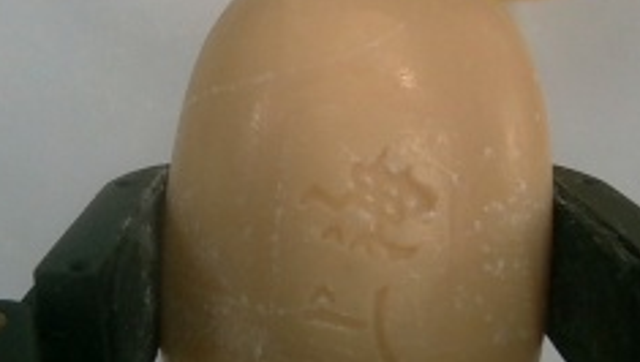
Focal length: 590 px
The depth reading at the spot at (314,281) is 2.6 in.
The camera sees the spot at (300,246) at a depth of 2.6 in.
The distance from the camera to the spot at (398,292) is 2.6 in.
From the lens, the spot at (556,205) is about 3.2 in away.
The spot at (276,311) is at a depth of 2.7 in.
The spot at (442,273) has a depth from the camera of 2.7 in.
